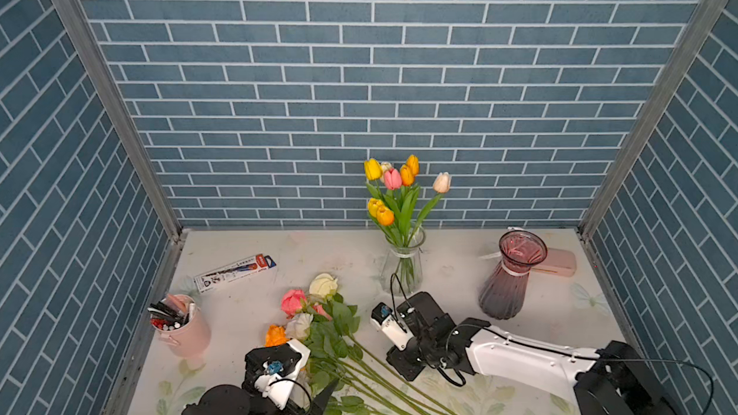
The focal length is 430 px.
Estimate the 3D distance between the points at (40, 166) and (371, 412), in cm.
76.5
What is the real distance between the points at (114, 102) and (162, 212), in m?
0.324
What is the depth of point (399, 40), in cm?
87.3
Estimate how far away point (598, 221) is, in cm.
123.0
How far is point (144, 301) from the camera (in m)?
1.125
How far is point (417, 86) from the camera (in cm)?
94.4
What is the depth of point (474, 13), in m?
0.833
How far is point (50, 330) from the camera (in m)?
0.777
